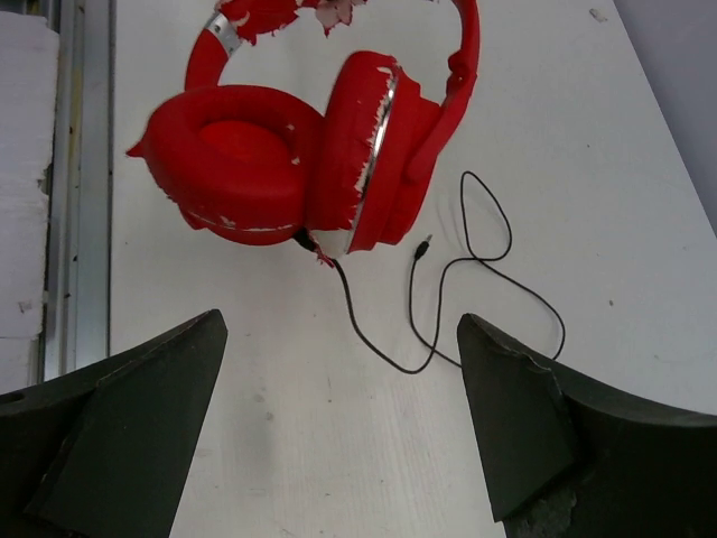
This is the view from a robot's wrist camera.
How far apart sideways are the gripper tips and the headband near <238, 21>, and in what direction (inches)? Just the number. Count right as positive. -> -2.7
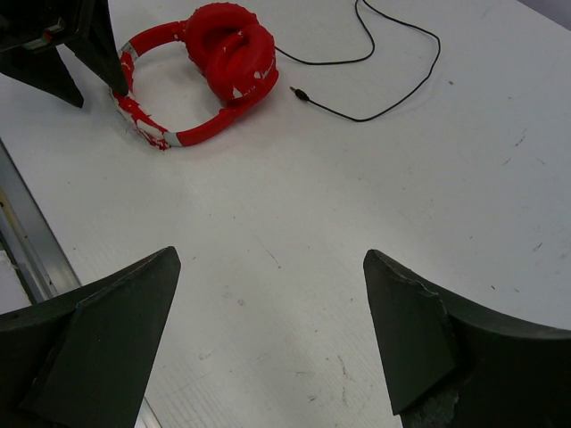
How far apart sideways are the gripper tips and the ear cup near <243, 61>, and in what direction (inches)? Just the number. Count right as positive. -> -1.6
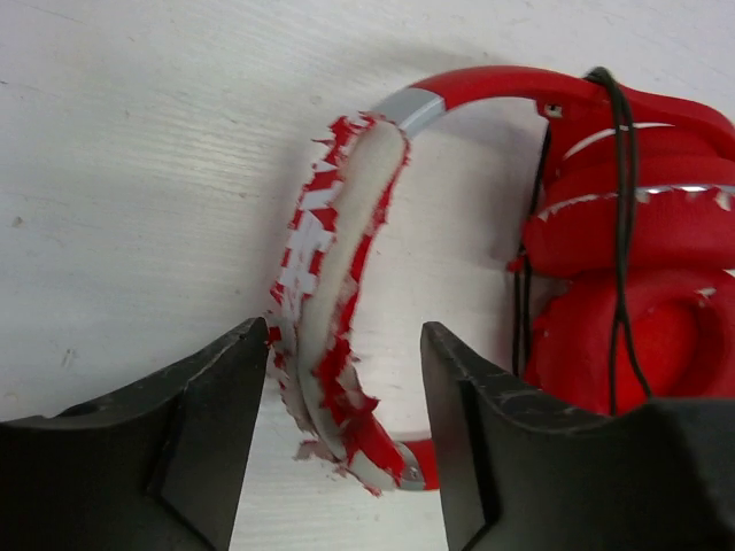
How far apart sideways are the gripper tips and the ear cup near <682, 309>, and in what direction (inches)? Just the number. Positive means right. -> 5.5
